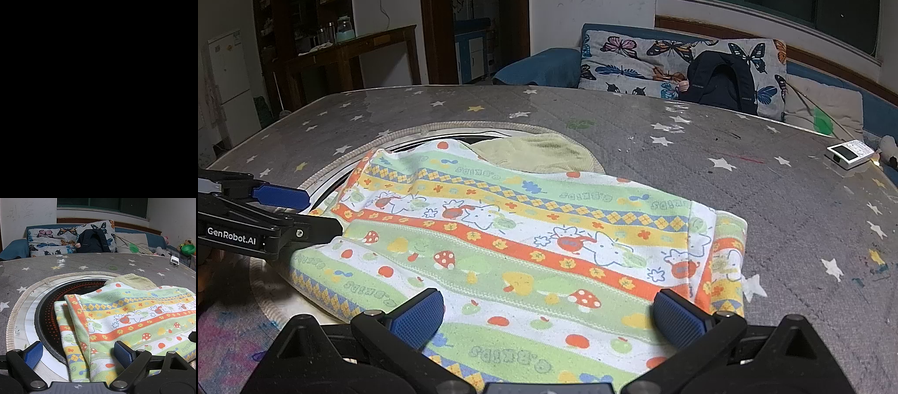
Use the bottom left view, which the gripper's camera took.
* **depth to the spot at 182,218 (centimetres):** 190
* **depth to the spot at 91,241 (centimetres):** 141
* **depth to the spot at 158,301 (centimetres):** 23
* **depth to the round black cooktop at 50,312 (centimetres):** 21
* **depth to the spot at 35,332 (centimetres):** 17
